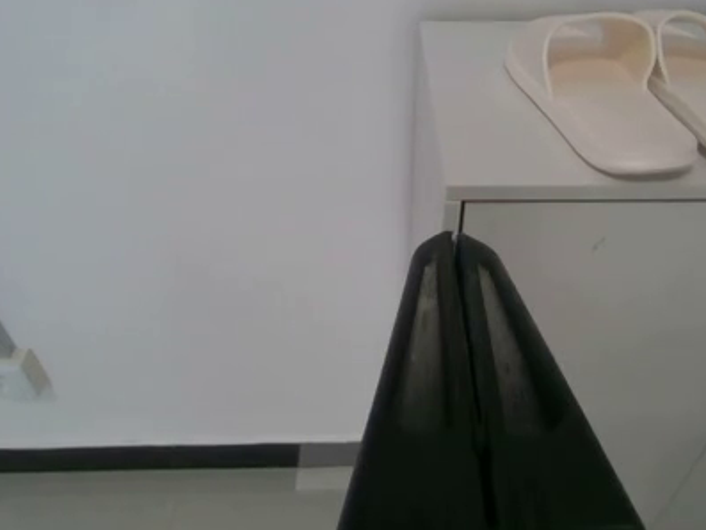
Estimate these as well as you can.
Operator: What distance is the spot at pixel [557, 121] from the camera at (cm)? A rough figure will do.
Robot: 40 centimeters
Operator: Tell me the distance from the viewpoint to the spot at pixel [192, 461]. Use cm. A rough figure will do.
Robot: 107 centimeters
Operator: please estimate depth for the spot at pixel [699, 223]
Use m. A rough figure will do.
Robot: 0.37 meters
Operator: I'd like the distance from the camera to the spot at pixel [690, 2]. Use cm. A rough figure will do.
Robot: 58 centimeters
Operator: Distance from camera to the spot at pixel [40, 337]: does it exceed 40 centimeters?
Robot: Yes
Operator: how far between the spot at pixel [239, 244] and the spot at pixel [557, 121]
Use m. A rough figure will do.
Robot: 0.48 meters
